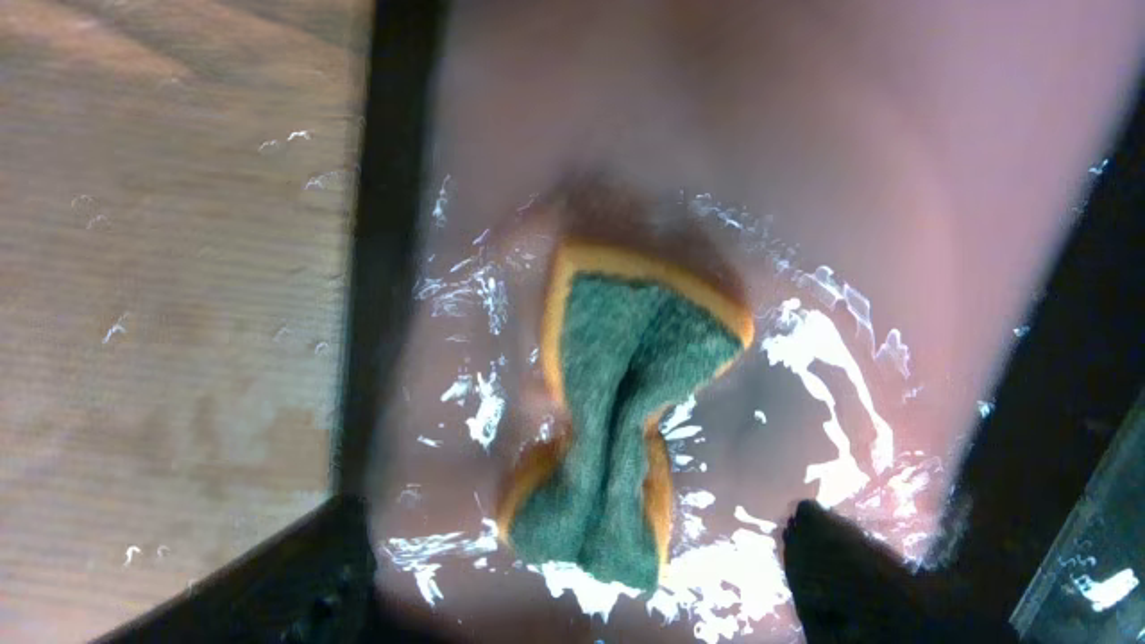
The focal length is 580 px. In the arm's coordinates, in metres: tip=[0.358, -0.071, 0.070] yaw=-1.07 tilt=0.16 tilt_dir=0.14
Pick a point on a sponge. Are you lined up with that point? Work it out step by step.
Sponge: pixel (646, 331)
Going straight down, the gripper lands at: (560, 385)
Error right in the picture ~ 0.021 m
Error up in the picture ~ 0.016 m
Picture right, in the arm's axes = (cos(yaw), sin(yaw)) = (cos(-1.07), sin(-1.07)) = (0.480, -0.877)
Picture up, in the arm's axes = (-sin(yaw), cos(yaw)) = (0.877, 0.480)
Move = error right * picture right + error up * picture up = 0.021 * (0.480, -0.877) + 0.016 * (0.877, 0.480) = (0.024, -0.011) m
Target = tip + move = (0.358, -0.071) + (0.024, -0.011) = (0.382, -0.082) m
Distance to move = sqrt(0.024**2 + (-0.011)**2) = 0.026 m
Lined up (within 0.02 m)? 0.026 >= 0.02, so no
